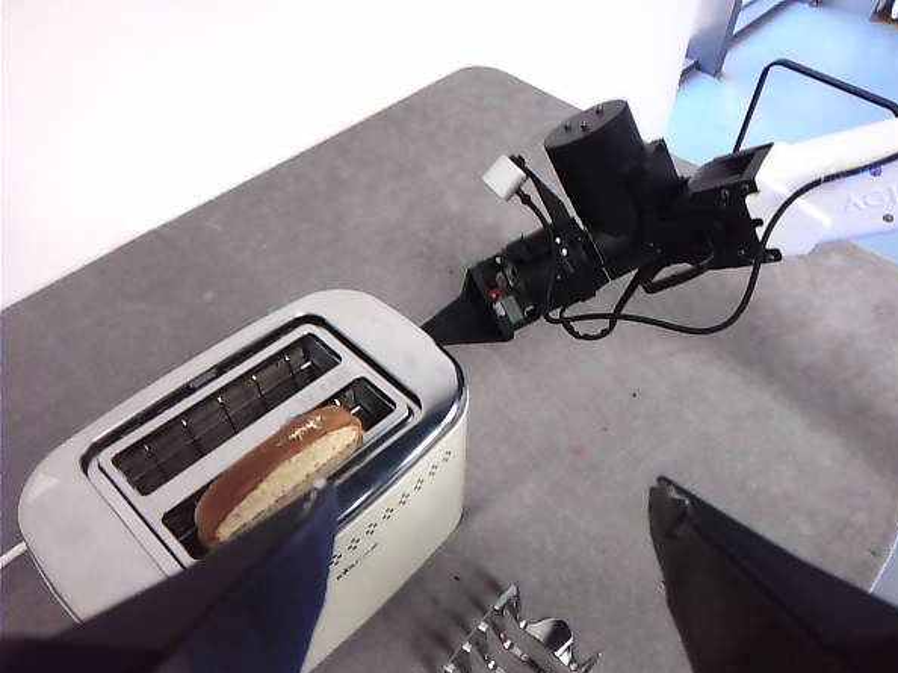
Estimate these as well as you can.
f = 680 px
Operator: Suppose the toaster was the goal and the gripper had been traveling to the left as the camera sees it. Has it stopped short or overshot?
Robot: stopped short
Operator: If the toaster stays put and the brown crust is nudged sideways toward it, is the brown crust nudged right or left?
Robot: left
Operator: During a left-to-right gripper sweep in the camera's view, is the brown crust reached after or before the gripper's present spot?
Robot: before
